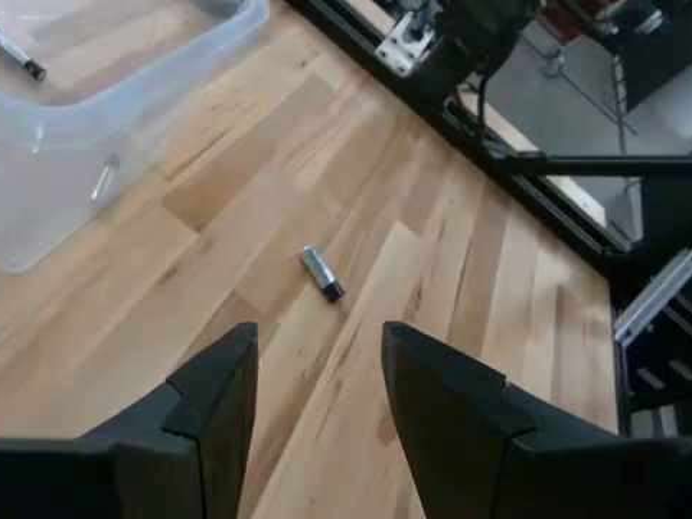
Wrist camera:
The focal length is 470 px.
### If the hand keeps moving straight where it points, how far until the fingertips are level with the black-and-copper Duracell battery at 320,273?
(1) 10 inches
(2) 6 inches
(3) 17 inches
1

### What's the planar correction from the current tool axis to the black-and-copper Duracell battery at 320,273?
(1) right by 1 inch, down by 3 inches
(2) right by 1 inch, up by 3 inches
1

